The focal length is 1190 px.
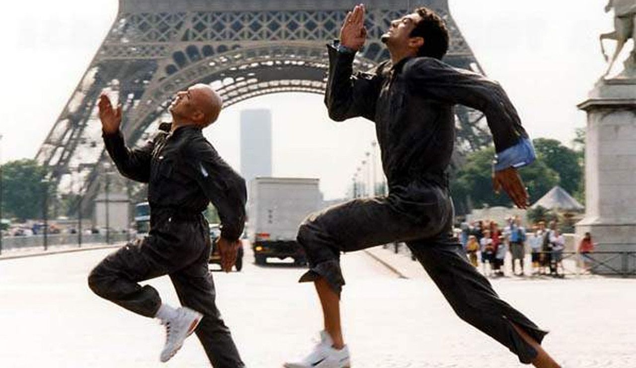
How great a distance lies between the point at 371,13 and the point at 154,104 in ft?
50.2

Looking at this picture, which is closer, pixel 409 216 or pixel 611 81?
pixel 409 216

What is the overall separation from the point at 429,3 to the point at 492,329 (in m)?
74.3

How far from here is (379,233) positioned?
17.8 feet

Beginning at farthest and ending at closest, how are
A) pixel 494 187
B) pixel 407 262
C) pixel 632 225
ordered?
pixel 407 262
pixel 632 225
pixel 494 187

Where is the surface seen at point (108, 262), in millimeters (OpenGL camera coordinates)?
(-1072, -400, -6109)

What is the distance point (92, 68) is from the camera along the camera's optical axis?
77625mm

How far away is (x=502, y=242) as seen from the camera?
1102 inches

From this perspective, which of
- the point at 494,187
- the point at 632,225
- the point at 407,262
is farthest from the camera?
the point at 407,262

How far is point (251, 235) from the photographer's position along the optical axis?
4000 centimetres

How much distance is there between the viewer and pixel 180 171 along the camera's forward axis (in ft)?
20.4

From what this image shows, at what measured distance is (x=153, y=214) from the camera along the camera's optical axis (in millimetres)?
6293

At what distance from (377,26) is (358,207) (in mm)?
72805

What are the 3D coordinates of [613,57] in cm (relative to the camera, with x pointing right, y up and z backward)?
(690, 294, -2786)

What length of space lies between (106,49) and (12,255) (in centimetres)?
3129

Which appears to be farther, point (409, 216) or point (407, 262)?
point (407, 262)

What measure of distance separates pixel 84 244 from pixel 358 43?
6838 cm

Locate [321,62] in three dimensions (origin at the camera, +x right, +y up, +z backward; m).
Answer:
(0.21, 7.98, -78.75)

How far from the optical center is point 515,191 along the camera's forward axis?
17.4ft

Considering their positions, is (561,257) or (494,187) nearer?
(494,187)

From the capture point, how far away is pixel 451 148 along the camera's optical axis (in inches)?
224

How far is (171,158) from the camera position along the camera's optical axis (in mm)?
6227

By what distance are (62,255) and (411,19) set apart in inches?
1828
